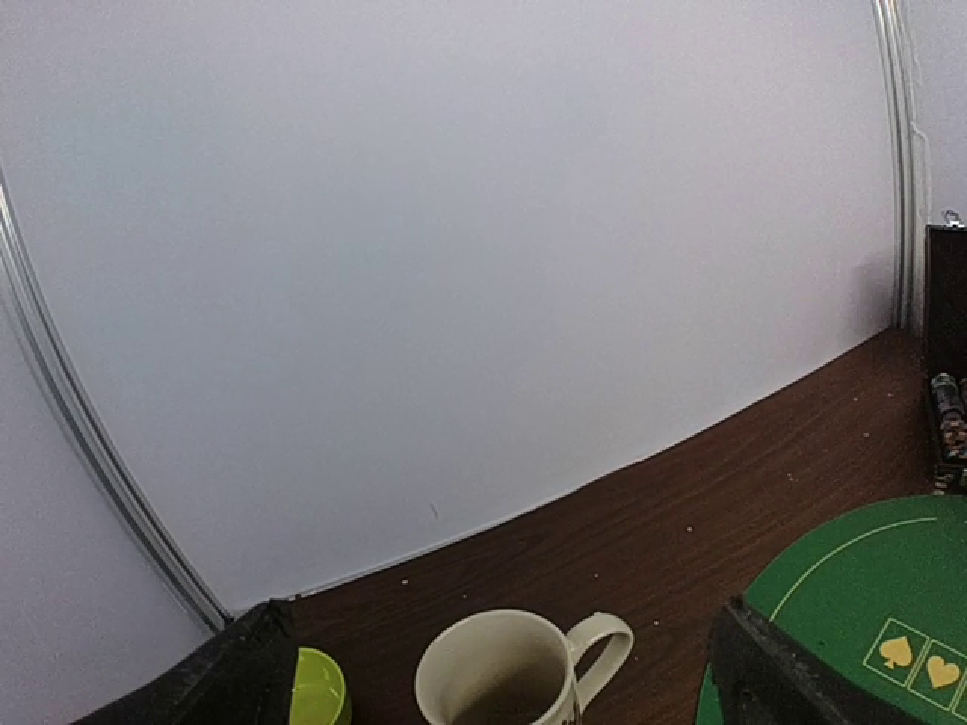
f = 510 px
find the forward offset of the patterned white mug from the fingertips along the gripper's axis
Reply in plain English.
In the pointing direction, the distance still to close between the jaws and the patterned white mug is 0.130 m.
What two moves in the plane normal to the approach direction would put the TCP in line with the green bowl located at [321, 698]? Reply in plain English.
Centering the claw on the green bowl means moving it 0.163 m to the left and 0.334 m down.
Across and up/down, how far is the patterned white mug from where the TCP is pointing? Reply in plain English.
The lateral and vertical move bringing the gripper in line with the patterned white mug is 0.000 m to the left and 0.213 m down.
